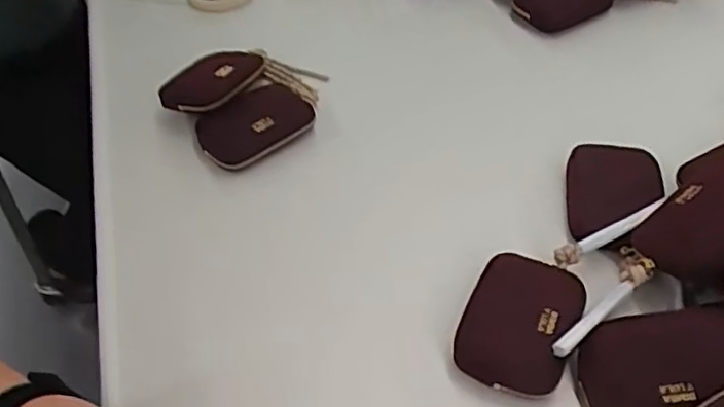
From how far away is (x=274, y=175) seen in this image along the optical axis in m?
0.656

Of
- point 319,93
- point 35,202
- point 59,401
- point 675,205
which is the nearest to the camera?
point 59,401

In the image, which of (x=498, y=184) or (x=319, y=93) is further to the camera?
(x=498, y=184)

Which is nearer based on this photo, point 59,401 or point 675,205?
point 59,401

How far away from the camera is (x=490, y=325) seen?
1.612 ft

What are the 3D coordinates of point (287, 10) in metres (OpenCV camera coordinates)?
(-0.096, -0.249, 0.824)

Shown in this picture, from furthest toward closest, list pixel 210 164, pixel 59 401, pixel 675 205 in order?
pixel 210 164 → pixel 675 205 → pixel 59 401

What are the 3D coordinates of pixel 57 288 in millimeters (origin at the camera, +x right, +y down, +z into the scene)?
(-698, 194, 1456)

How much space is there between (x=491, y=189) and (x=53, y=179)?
2.340ft

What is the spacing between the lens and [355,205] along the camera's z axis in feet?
2.262

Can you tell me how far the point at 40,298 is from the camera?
1.480m

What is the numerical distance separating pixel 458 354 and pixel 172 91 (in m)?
0.404

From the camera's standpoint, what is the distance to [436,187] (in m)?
0.775

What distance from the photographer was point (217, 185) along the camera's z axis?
26.16 inches

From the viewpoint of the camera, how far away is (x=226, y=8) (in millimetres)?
830

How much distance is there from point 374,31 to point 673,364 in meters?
0.514

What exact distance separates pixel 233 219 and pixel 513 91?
40.9 cm

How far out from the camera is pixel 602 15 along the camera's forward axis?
0.818 meters

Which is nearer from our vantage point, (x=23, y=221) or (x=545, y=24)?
(x=545, y=24)

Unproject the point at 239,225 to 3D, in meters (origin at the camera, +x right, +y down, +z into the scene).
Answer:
(-0.131, 0.024, 0.682)

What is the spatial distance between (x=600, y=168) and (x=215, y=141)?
381 mm

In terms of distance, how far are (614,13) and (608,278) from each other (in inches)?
16.63

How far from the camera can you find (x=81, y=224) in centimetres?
133.0
